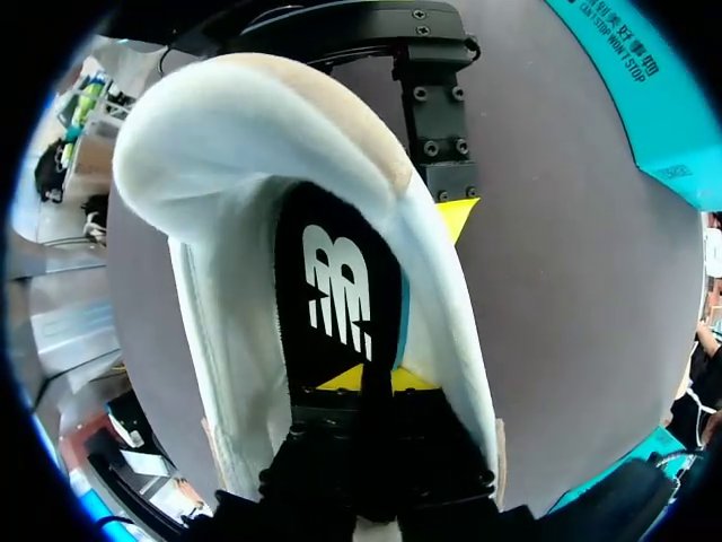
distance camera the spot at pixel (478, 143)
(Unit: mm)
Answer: around 118 mm
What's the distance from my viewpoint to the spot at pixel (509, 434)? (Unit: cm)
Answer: around 14 cm
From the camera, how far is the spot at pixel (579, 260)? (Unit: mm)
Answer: around 118 mm
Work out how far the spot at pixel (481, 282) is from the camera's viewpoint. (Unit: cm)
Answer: around 13 cm
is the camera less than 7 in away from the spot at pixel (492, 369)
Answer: yes
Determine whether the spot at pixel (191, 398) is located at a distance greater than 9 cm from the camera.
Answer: yes
